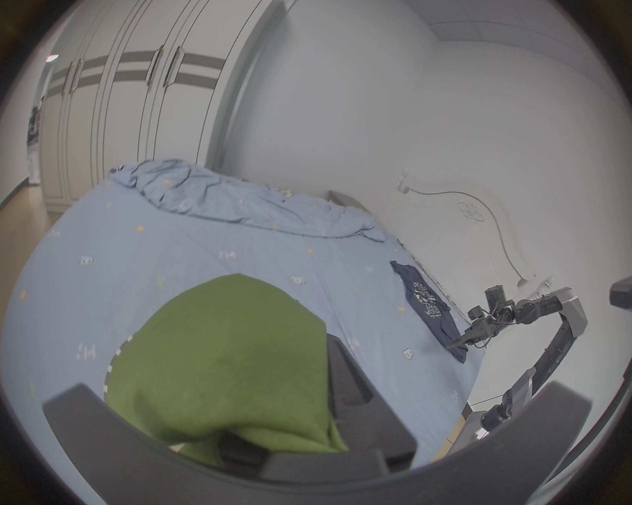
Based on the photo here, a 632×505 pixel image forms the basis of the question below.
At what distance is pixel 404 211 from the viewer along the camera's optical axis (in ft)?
4.527

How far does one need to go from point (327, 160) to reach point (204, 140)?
1183 mm

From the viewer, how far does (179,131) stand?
0.667 metres

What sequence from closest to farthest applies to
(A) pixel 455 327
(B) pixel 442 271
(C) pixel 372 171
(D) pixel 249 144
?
(A) pixel 455 327 → (B) pixel 442 271 → (D) pixel 249 144 → (C) pixel 372 171

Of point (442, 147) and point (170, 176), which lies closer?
point (170, 176)

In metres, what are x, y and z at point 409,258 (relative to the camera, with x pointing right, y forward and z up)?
(0.711, 1.187, -0.046)

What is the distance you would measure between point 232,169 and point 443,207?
181.1cm

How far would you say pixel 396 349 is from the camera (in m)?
0.459

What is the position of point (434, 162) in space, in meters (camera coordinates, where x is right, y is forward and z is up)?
(0.989, 1.135, 0.755)

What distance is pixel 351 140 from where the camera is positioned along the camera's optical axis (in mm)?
1537

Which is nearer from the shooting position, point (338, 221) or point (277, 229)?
point (277, 229)

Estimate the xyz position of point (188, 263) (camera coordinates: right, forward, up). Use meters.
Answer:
(-0.342, 0.387, -0.028)

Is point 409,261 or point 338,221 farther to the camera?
point 409,261

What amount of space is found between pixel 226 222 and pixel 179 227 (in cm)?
17.5

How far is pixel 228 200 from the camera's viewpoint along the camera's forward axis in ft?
2.110

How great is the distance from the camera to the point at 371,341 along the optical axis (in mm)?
450

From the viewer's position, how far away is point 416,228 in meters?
1.269

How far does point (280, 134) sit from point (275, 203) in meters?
0.989

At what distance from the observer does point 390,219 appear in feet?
4.967

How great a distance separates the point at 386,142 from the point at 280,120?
120.6 cm

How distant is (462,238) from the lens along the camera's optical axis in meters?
0.947

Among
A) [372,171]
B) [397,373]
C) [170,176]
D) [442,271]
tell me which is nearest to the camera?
[397,373]

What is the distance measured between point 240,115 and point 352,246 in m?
1.374
